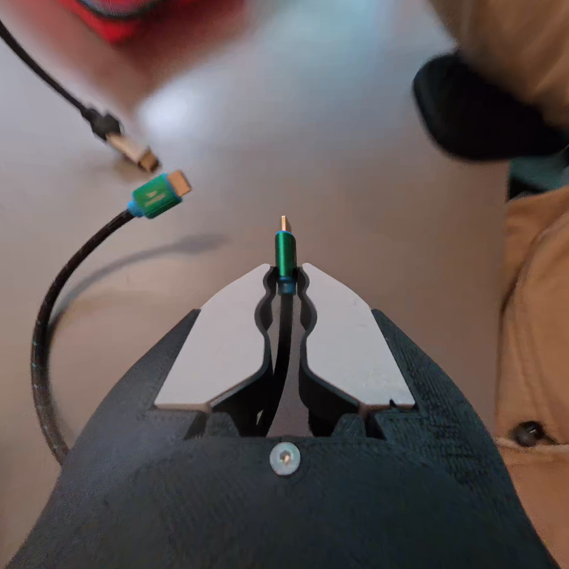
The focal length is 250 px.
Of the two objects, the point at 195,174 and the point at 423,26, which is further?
the point at 423,26

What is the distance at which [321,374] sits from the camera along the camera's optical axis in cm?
7.1

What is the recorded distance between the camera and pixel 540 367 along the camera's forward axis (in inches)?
7.60

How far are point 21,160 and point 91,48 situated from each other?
131 mm

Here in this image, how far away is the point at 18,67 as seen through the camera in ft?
0.75

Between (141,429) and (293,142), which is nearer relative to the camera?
(141,429)

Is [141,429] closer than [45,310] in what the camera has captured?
Yes

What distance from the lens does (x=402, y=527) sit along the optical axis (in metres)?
0.04

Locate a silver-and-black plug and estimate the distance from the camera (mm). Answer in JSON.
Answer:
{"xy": [128, 148], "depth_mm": 206}

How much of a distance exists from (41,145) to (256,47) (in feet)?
0.73

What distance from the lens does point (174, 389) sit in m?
0.07

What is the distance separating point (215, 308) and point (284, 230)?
0.07 m

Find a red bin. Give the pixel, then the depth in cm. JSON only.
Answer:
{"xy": [121, 12], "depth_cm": 14.9}

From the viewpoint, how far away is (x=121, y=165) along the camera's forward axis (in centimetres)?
21.8

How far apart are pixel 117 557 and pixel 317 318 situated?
0.07 metres

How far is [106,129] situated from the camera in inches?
7.75

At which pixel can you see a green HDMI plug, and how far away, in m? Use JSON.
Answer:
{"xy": [285, 253], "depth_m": 0.133}

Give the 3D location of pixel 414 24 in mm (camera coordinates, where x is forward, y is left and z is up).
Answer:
(299, -153, 308)

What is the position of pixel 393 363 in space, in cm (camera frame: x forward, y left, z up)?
(7.4, -3.2, -2.3)

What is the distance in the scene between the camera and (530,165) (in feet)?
1.07
